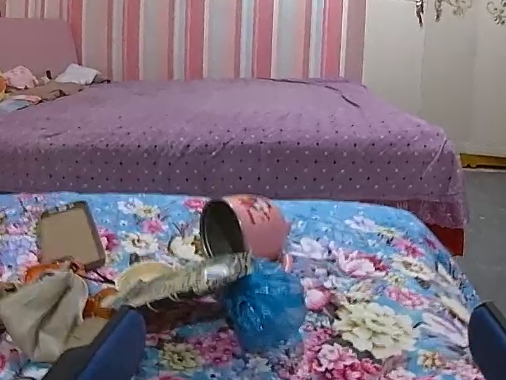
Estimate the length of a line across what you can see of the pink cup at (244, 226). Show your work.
Physical size: about 9.5 cm
Opposite edges: (200, 223), (289, 230)
Size in pixels = sqrt((289 - 200)^2 + (230 - 223)^2) = 89 px
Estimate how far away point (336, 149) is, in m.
1.063
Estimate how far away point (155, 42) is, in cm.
274.7
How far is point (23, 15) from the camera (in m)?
2.013
